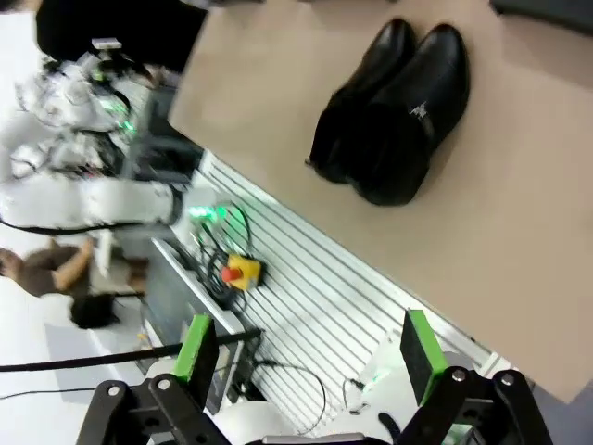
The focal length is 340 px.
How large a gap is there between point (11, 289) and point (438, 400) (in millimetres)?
3107

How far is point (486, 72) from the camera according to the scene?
35.2 cm

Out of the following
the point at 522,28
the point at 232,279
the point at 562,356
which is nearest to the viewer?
the point at 562,356

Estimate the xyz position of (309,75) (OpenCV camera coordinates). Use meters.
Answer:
(0.022, -0.284, 0.578)

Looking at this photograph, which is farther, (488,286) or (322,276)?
(322,276)

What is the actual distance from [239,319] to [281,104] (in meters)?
0.59

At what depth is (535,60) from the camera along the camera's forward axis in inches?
11.92

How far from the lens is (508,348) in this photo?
0.33m

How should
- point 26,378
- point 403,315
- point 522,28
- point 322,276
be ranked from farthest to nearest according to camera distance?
1. point 26,378
2. point 322,276
3. point 403,315
4. point 522,28

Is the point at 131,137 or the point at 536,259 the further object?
the point at 131,137

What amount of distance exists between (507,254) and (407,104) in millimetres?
211

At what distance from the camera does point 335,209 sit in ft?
1.72

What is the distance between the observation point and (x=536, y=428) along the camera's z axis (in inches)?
2.48

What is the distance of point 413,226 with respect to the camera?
1.416 feet

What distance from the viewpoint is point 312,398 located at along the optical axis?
72.1cm

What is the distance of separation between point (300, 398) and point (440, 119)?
684 mm

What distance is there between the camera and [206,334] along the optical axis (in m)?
0.12

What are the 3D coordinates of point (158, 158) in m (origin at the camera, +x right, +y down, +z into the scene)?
(-0.946, -0.480, 2.135)

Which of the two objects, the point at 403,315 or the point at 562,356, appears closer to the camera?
the point at 562,356

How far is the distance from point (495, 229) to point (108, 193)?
0.81m

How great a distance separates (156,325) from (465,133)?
123.7cm

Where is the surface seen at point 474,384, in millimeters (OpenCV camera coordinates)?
(58, 50, 90)

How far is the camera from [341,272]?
683 millimetres
